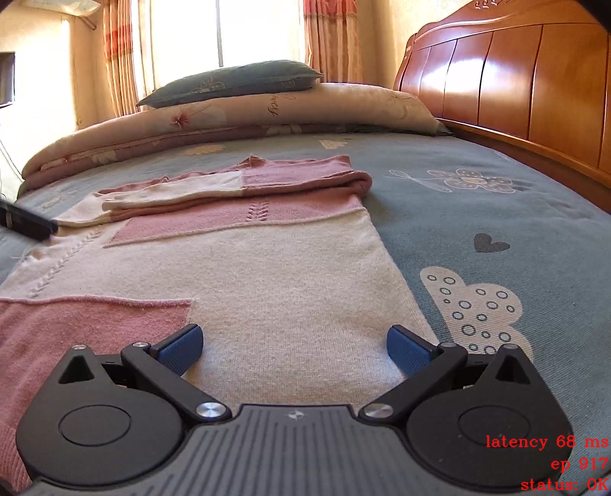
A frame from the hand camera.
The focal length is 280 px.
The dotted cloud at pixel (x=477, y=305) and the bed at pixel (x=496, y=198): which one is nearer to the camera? It's the dotted cloud.
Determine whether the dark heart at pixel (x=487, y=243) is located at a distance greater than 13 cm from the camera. Yes.
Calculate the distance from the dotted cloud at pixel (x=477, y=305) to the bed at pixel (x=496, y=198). I'd say 25.0 cm.
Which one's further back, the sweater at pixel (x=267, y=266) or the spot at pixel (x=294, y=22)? the spot at pixel (x=294, y=22)
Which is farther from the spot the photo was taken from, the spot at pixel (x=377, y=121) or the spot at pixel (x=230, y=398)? The spot at pixel (x=377, y=121), it's more distant.
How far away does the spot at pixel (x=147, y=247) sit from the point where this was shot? Roughly 24.2 cm.
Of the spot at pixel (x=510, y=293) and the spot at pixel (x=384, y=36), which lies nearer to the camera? The spot at pixel (x=510, y=293) is closer to the camera.
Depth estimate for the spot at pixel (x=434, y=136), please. The spot at pixel (x=434, y=136) sits about 82.5 cm away.
